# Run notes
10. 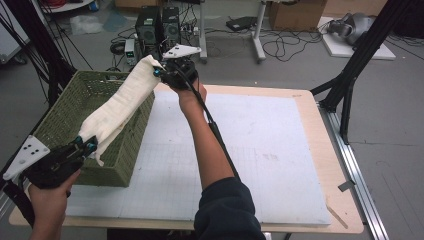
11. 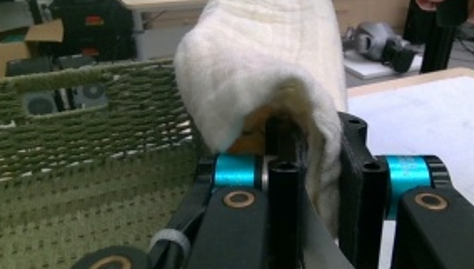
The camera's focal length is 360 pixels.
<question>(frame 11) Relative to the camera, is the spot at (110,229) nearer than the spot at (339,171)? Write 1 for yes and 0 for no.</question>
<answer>0</answer>
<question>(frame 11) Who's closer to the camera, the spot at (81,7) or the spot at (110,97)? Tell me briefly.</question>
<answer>That would be the spot at (110,97).</answer>
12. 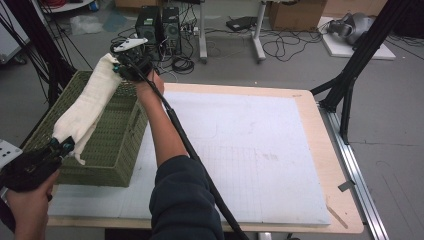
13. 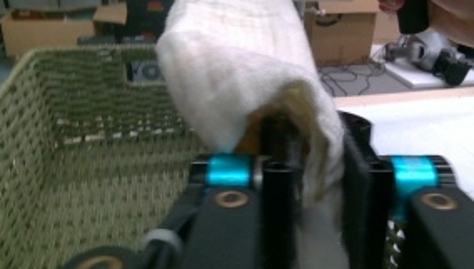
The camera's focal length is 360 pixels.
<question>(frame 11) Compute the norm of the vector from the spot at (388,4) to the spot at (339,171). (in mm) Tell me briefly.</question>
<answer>Roughly 3384 mm in a straight line.</answer>
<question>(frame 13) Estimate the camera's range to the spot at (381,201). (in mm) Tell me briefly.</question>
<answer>Close to 75 mm.</answer>
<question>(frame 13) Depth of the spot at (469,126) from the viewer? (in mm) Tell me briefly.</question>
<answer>The depth is 526 mm.</answer>
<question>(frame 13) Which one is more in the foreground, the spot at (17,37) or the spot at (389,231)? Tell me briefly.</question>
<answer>The spot at (389,231), I think.</answer>
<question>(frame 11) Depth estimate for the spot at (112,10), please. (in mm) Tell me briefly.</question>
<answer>Around 2600 mm.</answer>
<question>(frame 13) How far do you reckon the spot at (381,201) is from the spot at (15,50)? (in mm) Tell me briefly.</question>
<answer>Somewhere around 2698 mm.</answer>
